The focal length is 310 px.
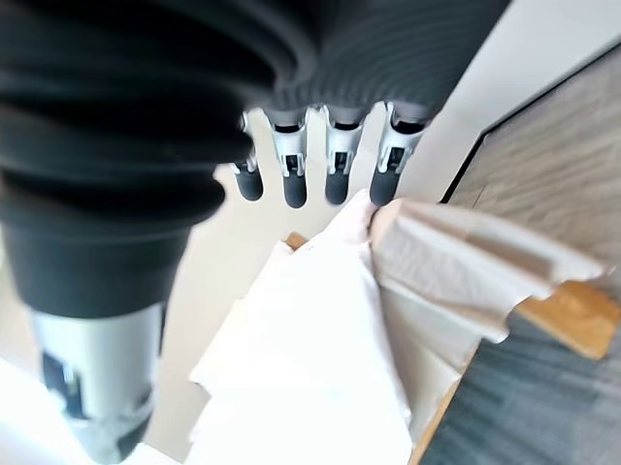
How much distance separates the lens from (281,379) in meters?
0.660

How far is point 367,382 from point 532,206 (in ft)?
3.054

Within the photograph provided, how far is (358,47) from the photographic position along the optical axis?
0.232 ft

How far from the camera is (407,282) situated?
62.7cm

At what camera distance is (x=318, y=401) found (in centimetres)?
60.6

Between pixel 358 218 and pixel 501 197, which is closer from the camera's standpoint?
pixel 358 218

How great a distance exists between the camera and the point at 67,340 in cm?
6.4

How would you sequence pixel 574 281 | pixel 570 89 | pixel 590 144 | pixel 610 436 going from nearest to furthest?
1. pixel 610 436
2. pixel 574 281
3. pixel 590 144
4. pixel 570 89

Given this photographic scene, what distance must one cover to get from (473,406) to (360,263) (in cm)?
59.4

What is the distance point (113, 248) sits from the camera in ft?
0.198

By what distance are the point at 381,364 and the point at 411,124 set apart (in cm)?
50.5

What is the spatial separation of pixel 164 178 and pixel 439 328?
664 millimetres

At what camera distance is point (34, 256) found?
0.058 meters

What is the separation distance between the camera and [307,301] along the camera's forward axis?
0.675m

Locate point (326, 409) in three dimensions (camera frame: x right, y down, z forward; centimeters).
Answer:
(5.9, 31.5, 59.6)

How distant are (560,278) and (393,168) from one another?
0.674m

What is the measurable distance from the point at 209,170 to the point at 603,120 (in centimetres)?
139.0

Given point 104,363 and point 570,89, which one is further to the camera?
point 570,89

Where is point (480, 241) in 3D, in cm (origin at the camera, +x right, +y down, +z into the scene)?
(38.1, -1.2, 63.3)

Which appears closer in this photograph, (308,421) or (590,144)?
(308,421)

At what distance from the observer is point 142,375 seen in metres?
0.074

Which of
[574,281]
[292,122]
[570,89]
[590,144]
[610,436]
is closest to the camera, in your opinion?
[292,122]

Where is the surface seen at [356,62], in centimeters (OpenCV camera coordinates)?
(1.5, -4.5, 7.5)
